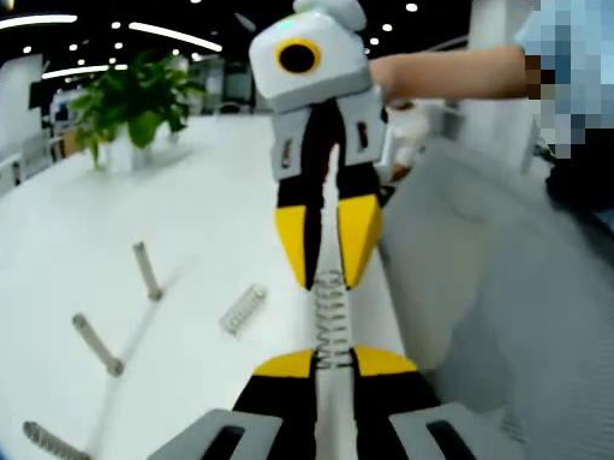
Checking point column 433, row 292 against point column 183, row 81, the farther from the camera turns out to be point column 183, row 81.
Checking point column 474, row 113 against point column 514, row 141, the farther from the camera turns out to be point column 474, row 113.
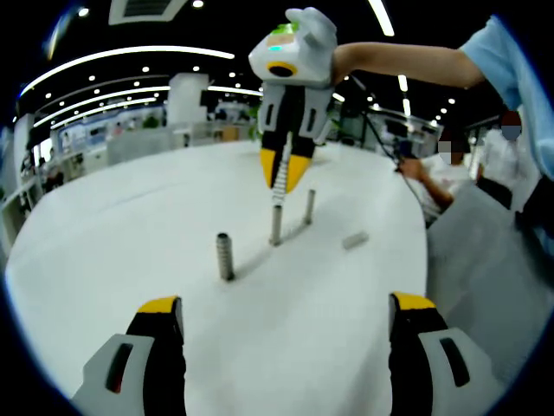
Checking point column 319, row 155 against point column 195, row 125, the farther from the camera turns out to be point column 195, row 125.
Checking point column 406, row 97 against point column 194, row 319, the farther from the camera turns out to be point column 406, row 97.
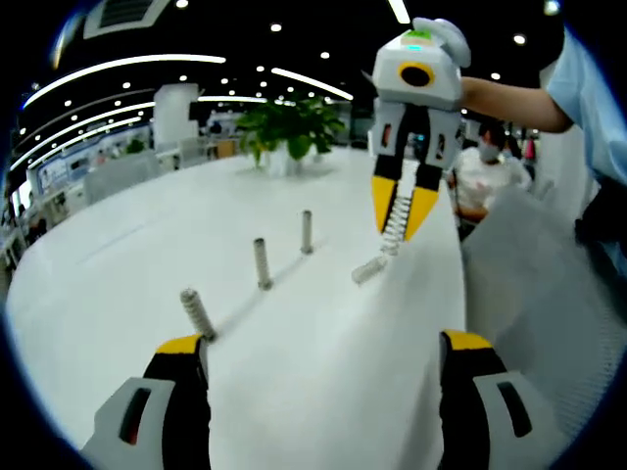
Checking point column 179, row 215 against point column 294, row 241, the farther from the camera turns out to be point column 179, row 215.
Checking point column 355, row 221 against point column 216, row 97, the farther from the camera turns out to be point column 216, row 97.
